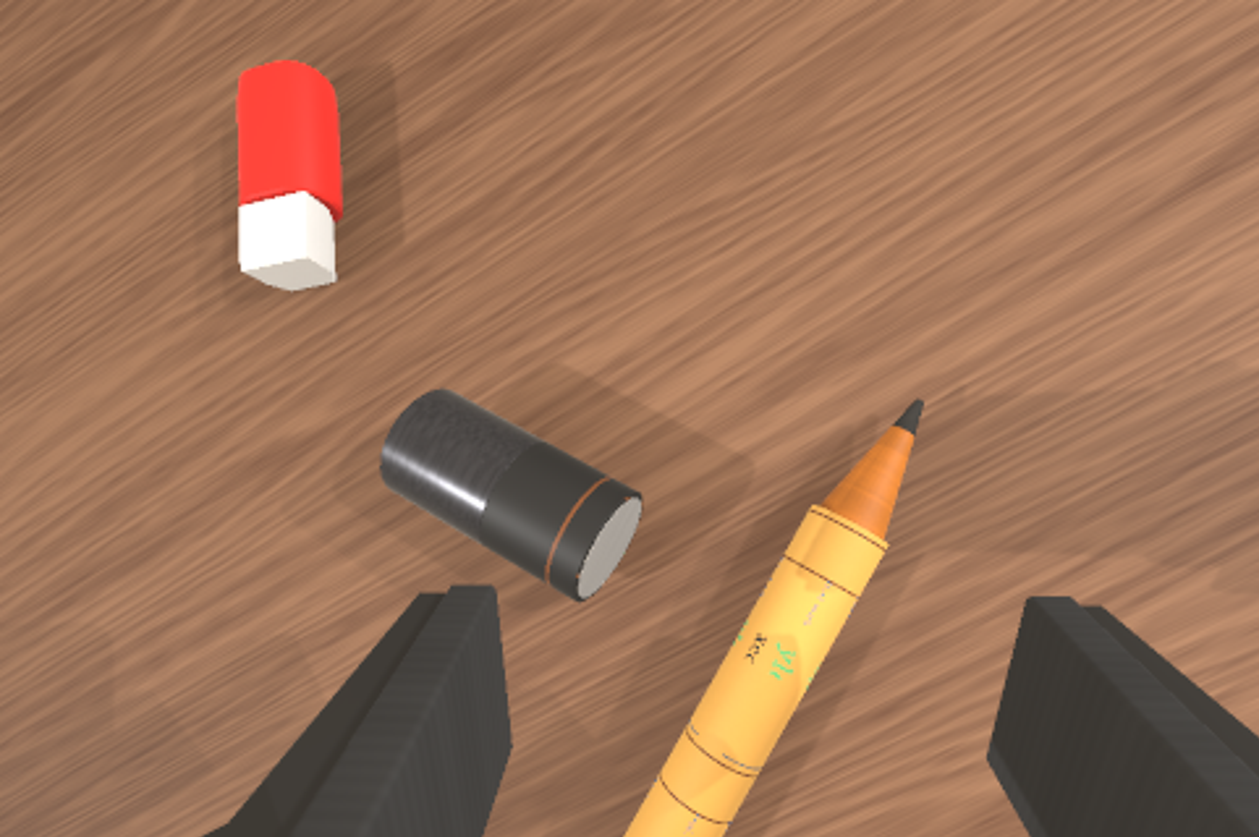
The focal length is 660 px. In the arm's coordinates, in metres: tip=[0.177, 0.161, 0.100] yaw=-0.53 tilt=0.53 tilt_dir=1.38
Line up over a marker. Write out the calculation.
Marker: at (744, 712)
Where the gripper would land: (769, 642)
Error right in the picture ≈ -0.005 m
Error up in the picture ≈ -0.013 m
Picture right, in the arm's axes = (cos(yaw), sin(yaw)) = (cos(-0.53), sin(-0.53)) = (0.863, -0.506)
Picture up, in the arm's axes = (-sin(yaw), cos(yaw)) = (0.506, 0.863)
Move = error right * picture right + error up * picture up = -0.005 * (0.863, -0.506) + (-0.013) * (0.506, 0.863) = (-0.011, -0.009) m
New position = tip + move = (0.177, 0.161) + (-0.011, -0.009) = (0.166, 0.152) m
Length of the move = sqrt((-0.011)^2 + (-0.009)^2) = 0.014 m
Lined up to begin with (within 0.02 m)? 0.014 < 0.02, so yes
